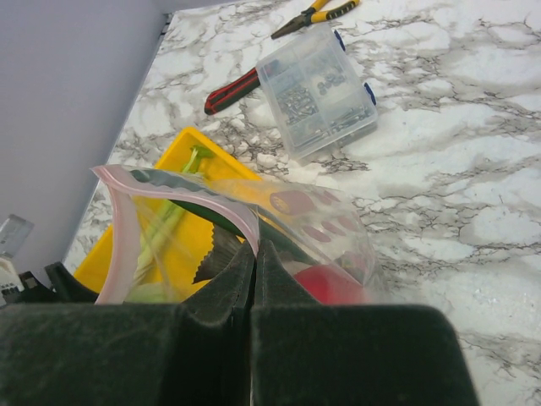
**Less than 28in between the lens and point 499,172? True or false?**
true

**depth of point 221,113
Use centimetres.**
roughly 61.6cm

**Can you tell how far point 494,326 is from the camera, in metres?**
roughly 0.352m

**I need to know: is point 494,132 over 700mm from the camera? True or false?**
false

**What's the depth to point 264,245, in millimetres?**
roughly 136mm

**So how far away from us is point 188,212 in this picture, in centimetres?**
roughly 57.2cm

